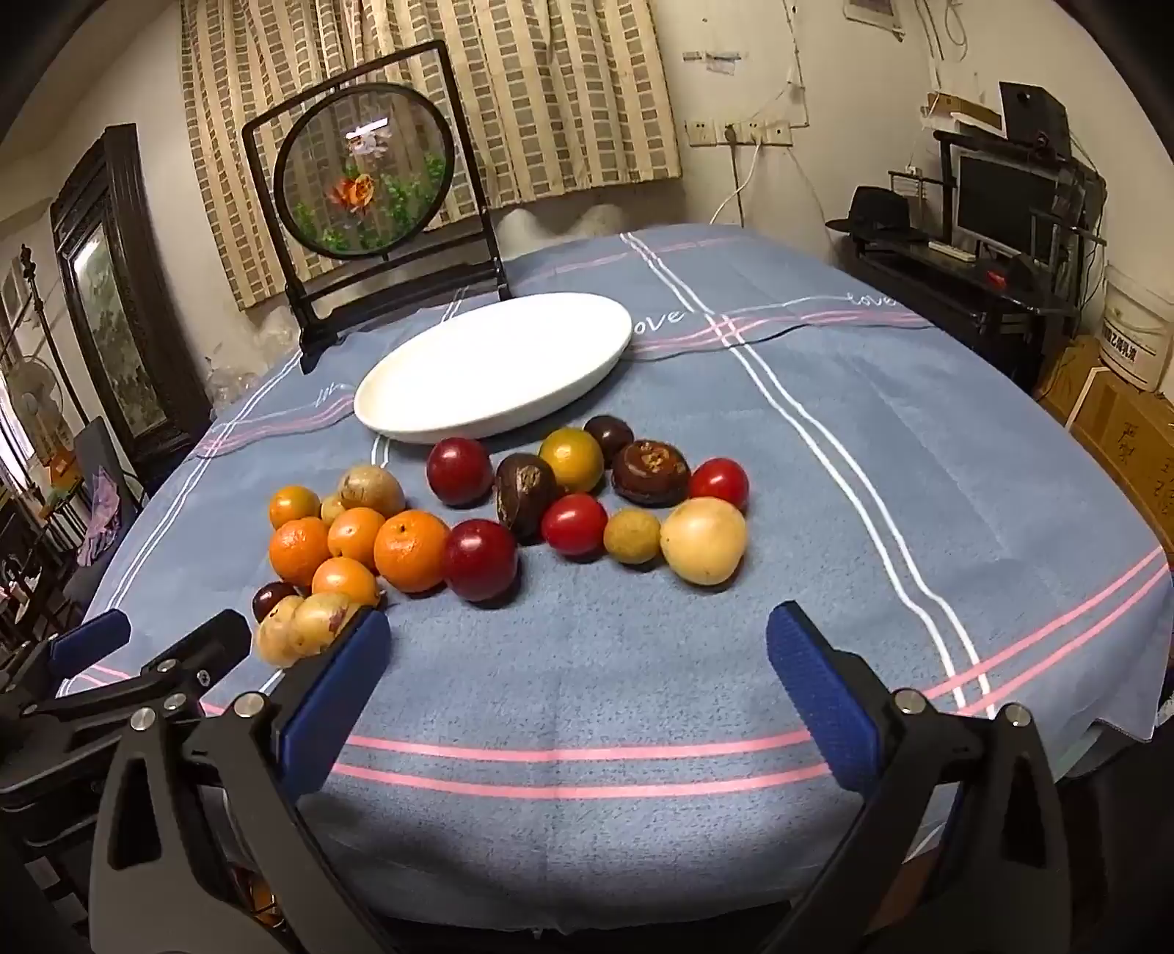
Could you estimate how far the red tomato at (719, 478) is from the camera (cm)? It's 21.0 cm away.
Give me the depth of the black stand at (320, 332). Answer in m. Depth: 0.640 m.
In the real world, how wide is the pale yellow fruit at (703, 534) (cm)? My estimate is 3.7 cm.
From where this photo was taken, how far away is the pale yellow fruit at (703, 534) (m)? Its depth is about 0.182 m.
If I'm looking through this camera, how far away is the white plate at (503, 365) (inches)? 16.3 in or so.
